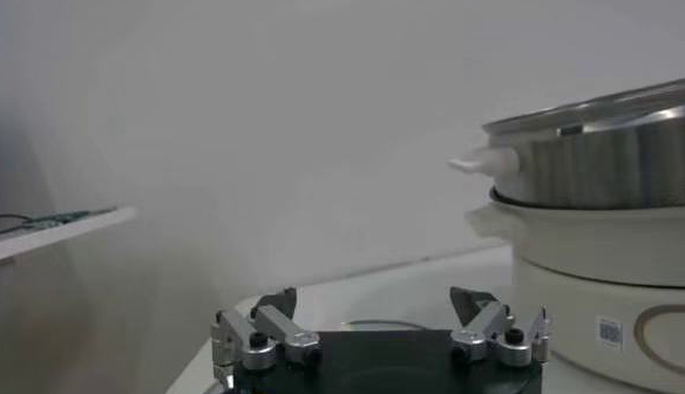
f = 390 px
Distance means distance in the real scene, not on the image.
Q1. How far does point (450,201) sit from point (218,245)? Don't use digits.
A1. forty-three centimetres

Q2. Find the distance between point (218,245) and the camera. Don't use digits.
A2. seventy-two centimetres

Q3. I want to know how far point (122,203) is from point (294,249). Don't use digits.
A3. thirty-three centimetres

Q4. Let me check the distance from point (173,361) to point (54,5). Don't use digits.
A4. sixty-eight centimetres

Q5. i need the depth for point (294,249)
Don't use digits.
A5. seventy-one centimetres

